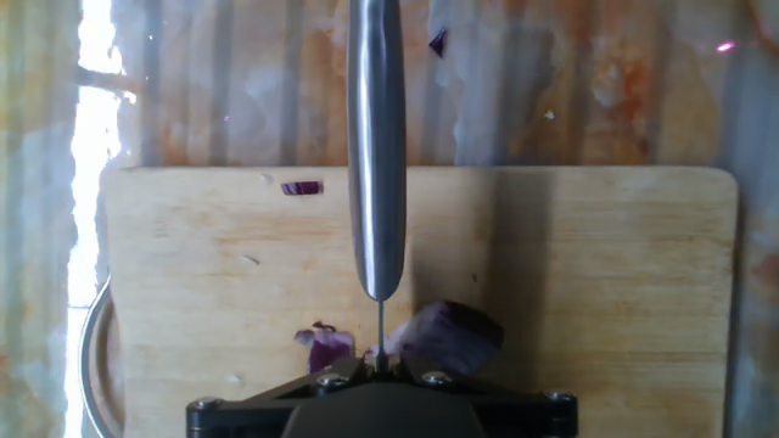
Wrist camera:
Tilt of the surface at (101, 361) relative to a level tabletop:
2 degrees
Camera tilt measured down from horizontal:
84 degrees
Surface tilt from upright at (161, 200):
89 degrees
